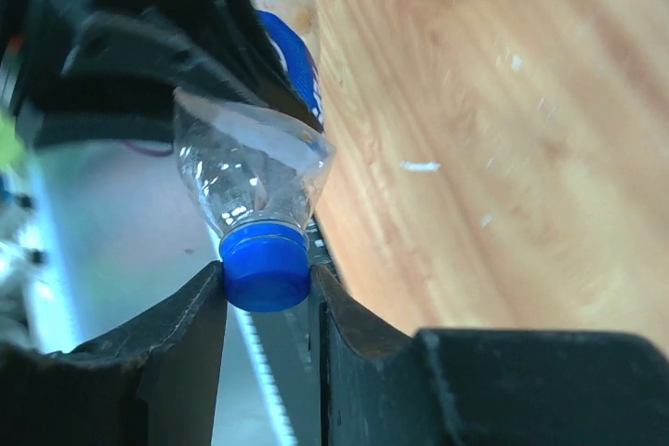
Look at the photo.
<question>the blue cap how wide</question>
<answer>The blue cap is roughly 0.027m across.</answer>
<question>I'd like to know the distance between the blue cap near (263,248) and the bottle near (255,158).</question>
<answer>Measured point to point, the blue cap near (263,248) and the bottle near (255,158) are 0.035m apart.</answer>
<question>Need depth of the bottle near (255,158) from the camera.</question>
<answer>The distance between the lens and the bottle near (255,158) is 0.142m.</answer>
